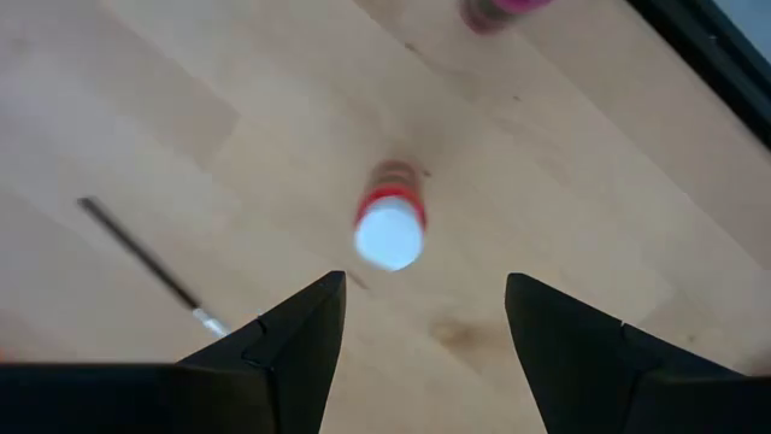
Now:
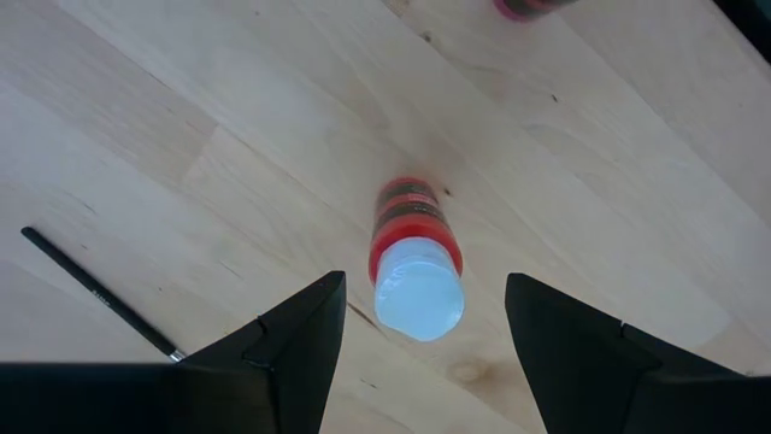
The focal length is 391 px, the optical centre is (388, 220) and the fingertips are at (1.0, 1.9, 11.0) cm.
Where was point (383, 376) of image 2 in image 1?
[375, 336]
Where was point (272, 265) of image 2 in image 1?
[283, 234]
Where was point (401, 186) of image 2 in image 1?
[388, 167]
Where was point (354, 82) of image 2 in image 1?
[350, 82]
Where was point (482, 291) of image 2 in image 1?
[458, 258]
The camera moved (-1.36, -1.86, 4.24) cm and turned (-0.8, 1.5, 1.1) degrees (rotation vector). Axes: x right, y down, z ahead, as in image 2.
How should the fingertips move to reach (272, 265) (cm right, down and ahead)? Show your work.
In image 1: (283, 234)
Lens distortion: small
With the camera's turn undone = (283, 234) rotated by (0.8, -1.5, -1.1) degrees = (272, 231)
Shift in y = 231 - 265 = -34 px
Pixels from centre = 231 - 220 = 11 px
Depth = (focal length * move down - pixels from centre * move ahead) / shift = (391 * (-1.86) - 11 * 4.24) / (-34) = (-727.26 - 46.64) / (-34) = -773.9 / (-34) = 22.8 cm
Right of the camera = (x - centre x) * depth / focal length = (272 - 388) * 22.8 / 391 = -6.8 cm
Down from the camera = (y - centre y) * depth / focal length = (265 - 220) * 22.8 / 391 = 2.6 cm
Offset = (right, down, depth) - fingertips = (-6.8, 2.6, 22.8) - (1.0, 1.9, 11.0) = (-7.8, 0.7, 11.8) cm
Between the fingers? no
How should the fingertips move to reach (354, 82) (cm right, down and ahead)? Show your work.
In image 1: (350, 82)
Lens distortion: small
With the camera's turn undone = (350, 82) rotated by (0.8, -1.5, -1.1) degrees = (337, 76)
Shift in x = 337 - 354 = -17 px
Pixels from centre = 337 - 388 = -51 px
Depth = (focal length * move right - pixels from centre * move ahead) / shift = (391 * (-1.36) - (-51) * 4.24) / (-17) = (-531.76 - (-216.24)) / (-17) = -315.52 / (-17) = 18.6 cm
Right of the camera = (x - centre x) * depth / focal length = (354 - 388) * 18.6 / 391 = -1.6 cm
Down from the camera = (y - centre y) * depth / focal length = (82 - 220) * 18.6 / 391 = -6.6 cm
Offset = (right, down, depth) - fingertips = (-1.6, -6.6, 18.6) - (1.0, 1.9, 11.0) = (-2.6, -8.5, 7.6) cm
Between the fingers? no
